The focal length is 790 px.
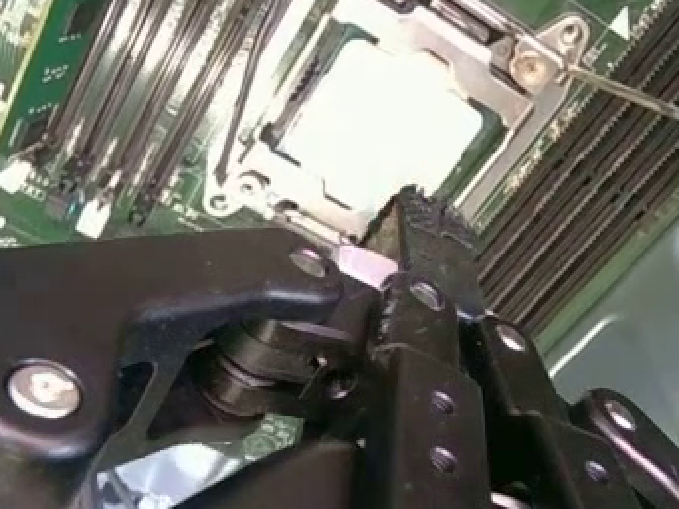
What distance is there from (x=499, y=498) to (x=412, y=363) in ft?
0.06

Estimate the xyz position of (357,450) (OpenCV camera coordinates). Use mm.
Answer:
(2, 22, 86)

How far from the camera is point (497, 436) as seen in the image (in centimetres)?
10.6

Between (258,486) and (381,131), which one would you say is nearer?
(258,486)

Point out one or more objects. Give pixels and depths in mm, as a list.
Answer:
- silvery cpu cover (430,24): 199 mm

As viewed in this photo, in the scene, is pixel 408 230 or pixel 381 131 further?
pixel 381 131

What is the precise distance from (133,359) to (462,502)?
0.127 ft

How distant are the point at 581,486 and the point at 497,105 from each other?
138mm

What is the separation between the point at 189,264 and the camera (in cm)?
10.0

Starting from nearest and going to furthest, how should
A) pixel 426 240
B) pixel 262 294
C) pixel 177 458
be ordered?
pixel 262 294 < pixel 426 240 < pixel 177 458

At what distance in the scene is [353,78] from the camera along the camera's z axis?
0.21 m

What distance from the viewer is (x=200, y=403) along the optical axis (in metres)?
0.11

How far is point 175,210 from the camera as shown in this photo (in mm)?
238

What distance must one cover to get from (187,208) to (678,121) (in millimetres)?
142

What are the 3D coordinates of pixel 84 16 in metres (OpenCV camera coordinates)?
(-0.061, -0.057, 0.192)

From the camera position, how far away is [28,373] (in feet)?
0.23

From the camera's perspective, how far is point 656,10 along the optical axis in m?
0.20

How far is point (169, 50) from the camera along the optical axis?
0.21 metres
